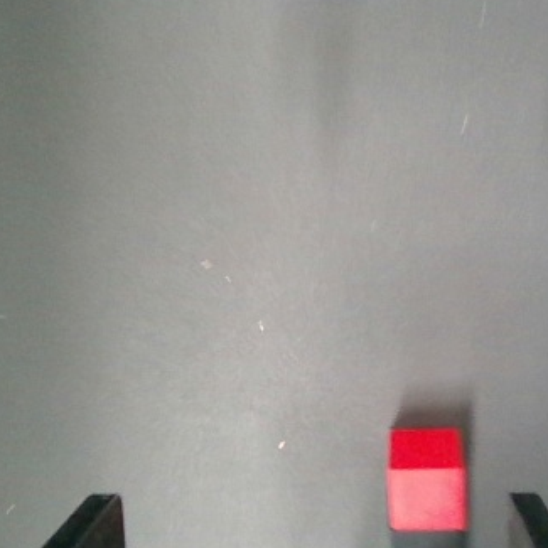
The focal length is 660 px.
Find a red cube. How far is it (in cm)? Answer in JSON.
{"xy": [425, 479], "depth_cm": 29.2}
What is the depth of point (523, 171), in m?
0.282
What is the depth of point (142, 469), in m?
0.329
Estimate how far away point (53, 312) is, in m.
0.305
